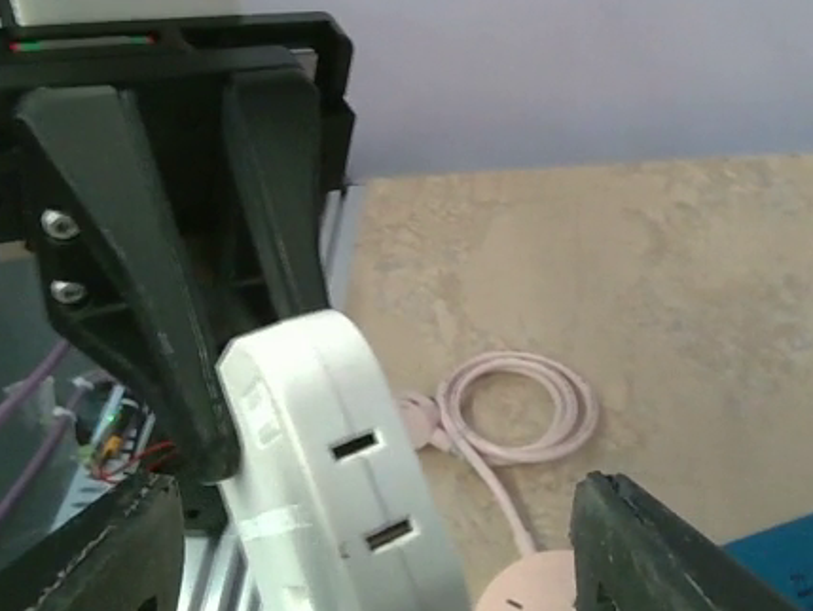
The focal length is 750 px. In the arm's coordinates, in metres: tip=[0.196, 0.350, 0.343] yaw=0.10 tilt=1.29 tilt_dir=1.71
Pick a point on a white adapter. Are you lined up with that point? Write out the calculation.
White adapter: pixel (355, 564)
Where the gripper would land if lowered straight down: (383, 539)
Error right in the picture ≈ -0.003 m
Error up in the picture ≈ -0.003 m
Picture right, in the arm's axes = (cos(yaw), sin(yaw)) = (cos(0.10), sin(0.10)) = (0.995, 0.100)
Picture up, in the arm's axes = (-sin(yaw), cos(yaw)) = (-0.100, 0.995)
Move = error right × picture right + error up × picture up = -0.003 × (0.995, 0.100) + (-0.003) × (-0.100, 0.995) = (-0.003, -0.003) m
Goal = tip + move = (0.196, 0.350) + (-0.003, -0.003) = (0.193, 0.347) m
Distance to move = √((-0.003)² + (-0.003)²) = 0.004 m
Lined up (within 0.02 m)? 0.004 < 0.02, so yes
